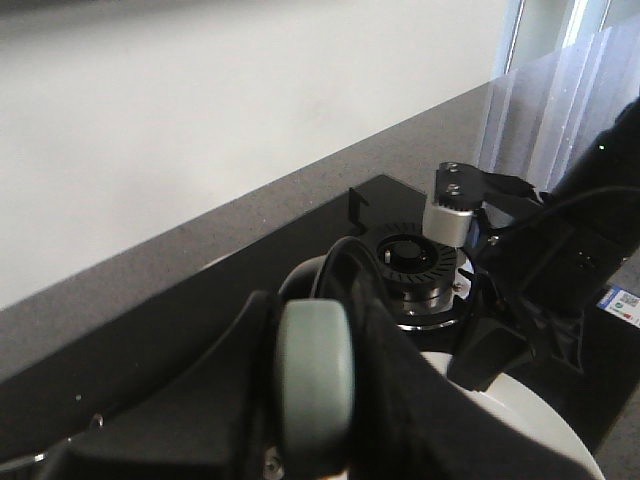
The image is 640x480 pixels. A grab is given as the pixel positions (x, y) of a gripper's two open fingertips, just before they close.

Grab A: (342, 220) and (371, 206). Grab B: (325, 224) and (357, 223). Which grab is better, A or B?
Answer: A

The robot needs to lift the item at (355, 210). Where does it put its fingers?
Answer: [[341, 212], [372, 211]]

